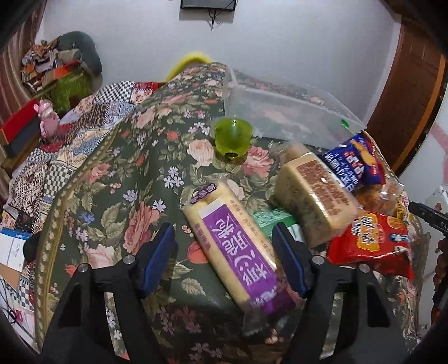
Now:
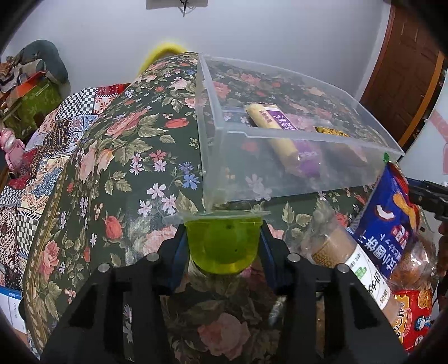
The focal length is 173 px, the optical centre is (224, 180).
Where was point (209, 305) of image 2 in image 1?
[221, 174]
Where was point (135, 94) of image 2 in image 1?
[176, 86]
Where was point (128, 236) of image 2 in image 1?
[181, 139]
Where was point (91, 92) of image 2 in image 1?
[129, 85]
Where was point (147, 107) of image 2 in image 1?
[190, 92]
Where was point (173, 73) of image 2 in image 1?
[205, 75]
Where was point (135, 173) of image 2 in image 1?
[187, 117]
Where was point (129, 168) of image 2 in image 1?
[183, 115]
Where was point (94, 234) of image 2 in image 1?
[156, 140]
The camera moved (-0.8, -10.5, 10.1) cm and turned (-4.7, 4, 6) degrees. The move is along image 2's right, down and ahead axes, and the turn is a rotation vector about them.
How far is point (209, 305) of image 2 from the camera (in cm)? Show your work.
Same point in image 1: (221, 174)
Lens distortion: too large to triangulate
Depth by eye: about 9.3 cm
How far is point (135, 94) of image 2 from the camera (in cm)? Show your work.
Same point in image 1: (176, 86)
Lens distortion: too large to triangulate
Depth by eye: about 28.9 cm
